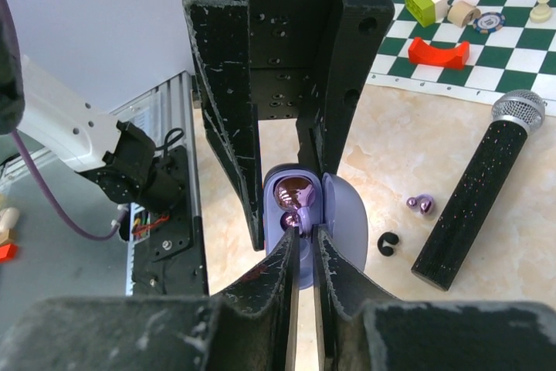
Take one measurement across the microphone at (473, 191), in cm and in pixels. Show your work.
Actual span ~ 22.3 cm
Edge pixels: (424, 280), (530, 91)
Span in pixels = sqrt((530 - 424)**2 + (280 - 91)**2) = 217 px
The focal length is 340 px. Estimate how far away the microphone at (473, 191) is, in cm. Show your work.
Depth = focal length * actual span / span in pixels = 340 * 22.3 / 217 = 34.9 cm
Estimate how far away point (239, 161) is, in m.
0.152
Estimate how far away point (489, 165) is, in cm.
33.3
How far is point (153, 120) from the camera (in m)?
0.651
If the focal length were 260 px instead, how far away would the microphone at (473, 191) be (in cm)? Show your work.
Depth = focal length * actual span / span in pixels = 260 * 22.3 / 217 = 26.7 cm
